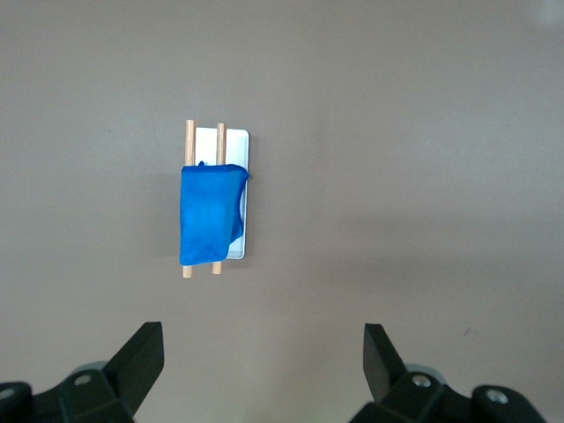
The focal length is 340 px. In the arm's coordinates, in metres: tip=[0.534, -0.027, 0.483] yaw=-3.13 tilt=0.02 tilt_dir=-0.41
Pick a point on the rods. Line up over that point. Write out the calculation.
Rods: at (189, 140)
Where the gripper would land: (284, 227)
Gap right in the picture ≈ -0.135 m
Gap up in the picture ≈ 0.149 m
Picture right, in the arm's axes = (cos(yaw), sin(yaw)) = (cos(-3.13), sin(-3.13)) = (-1.000, -0.012)
Picture up, in the arm's axes = (-sin(yaw), cos(yaw)) = (0.012, -1.000)
Move = gap right × picture right + gap up × picture up = -0.135 × (-1.000, -0.012) + 0.149 × (0.012, -1.000) = (0.137, -0.147) m
New position = tip + move = (0.534, -0.027) + (0.137, -0.147) = (0.671, -0.174) m
Length of the move = √(0.137² + (-0.147)²) = 0.201 m
Lined up before the move (within 0.02 m)? 0.201 ≥ 0.02, so no
